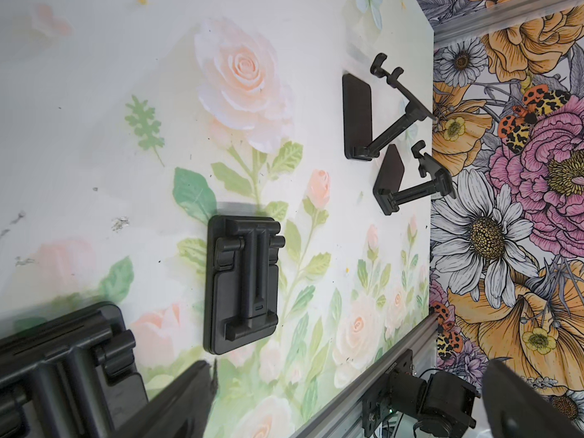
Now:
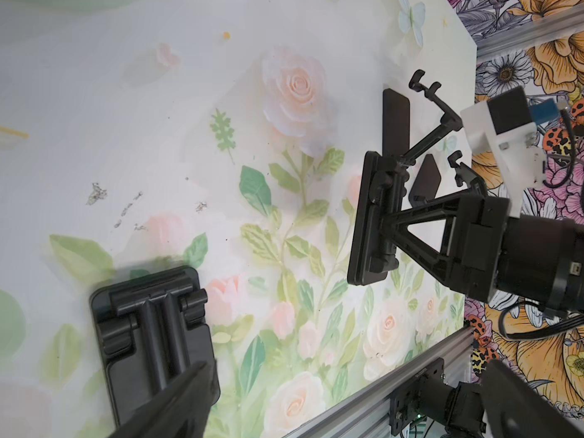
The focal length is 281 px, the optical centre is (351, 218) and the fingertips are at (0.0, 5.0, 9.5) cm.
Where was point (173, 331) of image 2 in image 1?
[86, 393]
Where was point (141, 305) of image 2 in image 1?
[31, 371]
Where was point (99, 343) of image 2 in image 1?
out of view
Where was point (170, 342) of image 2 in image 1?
[81, 408]
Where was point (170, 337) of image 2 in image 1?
[82, 402]
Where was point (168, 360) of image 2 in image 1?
[80, 432]
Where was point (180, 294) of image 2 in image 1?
[93, 345]
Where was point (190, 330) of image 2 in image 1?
[113, 385]
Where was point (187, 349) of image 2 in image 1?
[110, 410]
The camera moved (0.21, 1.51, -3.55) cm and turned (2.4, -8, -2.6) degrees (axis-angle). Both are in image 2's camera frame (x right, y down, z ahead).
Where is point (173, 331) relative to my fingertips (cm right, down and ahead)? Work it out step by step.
Match in image 1: (86, 393)
Lens distortion: small
Corrected for the turn = (86, 393) rotated by (-2.4, 8, 2.6) degrees = (140, 378)
Shift in y = 378 − 331 = 47 px
Pixels from centre = 378 − 218 = 160 px
Depth = (focal length × move down − pixels from centre × move ahead) ÷ shift = (281 × 1.51 − 160 × (-3.55)) ÷ 47 = (424.31 − (-568)) ÷ 47 = 992.31 ÷ 47 = 21.1 cm
Right of the camera ≈ -13.3 cm
Down from the camera ≈ 8.0 cm
From the fingertips = (right, down, depth) − fingertips = (-13.3, 8.0, 21.1) − (0.0, 5.0, 9.5) = (-13.3, 3.0, 11.6) cm
Is that point where the fingertips would close? no
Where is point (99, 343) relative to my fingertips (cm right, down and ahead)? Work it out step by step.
Match in image 1: out of view, so can't triangulate
Depth by eye ≈ 19.5 cm
Right of the camera ≈ -17.5 cm
Down from the camera ≈ 8.2 cm
From the fingertips = (right, down, depth) − fingertips = (-17.5, 8.2, 19.5) − (0.0, 5.0, 9.5) = (-17.5, 3.2, 10.0) cm
Is that point where the fingertips would close? no
